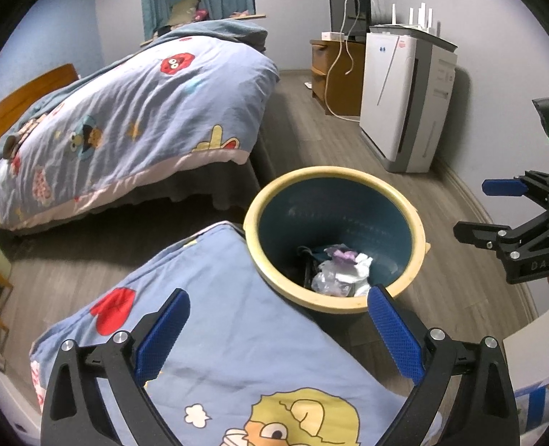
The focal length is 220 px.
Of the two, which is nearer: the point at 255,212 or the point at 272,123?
the point at 255,212

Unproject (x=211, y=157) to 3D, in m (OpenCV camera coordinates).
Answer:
(-0.097, -0.101, 0.324)

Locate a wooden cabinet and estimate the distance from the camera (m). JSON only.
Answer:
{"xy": [334, 75], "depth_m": 1.041}

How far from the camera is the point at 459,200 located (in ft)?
2.151

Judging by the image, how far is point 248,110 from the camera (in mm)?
312

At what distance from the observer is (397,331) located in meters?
0.073

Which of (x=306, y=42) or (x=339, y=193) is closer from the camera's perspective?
(x=339, y=193)

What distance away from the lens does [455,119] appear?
59.6cm

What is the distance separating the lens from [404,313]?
2.98 inches

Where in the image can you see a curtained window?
[222,1]

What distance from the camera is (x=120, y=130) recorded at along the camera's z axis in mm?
383

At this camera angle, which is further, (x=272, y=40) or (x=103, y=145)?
(x=272, y=40)

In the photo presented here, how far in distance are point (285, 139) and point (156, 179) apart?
0.767 metres

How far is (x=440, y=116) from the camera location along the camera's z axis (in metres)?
0.600

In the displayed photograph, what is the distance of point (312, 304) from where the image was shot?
219mm

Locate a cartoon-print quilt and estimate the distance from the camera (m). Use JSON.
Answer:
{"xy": [135, 108], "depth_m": 0.360}

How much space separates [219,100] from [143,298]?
31.3cm

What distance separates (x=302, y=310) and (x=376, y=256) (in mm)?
245

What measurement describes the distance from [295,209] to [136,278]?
292 mm

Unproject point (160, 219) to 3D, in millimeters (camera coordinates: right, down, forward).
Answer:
(-395, -13, 695)
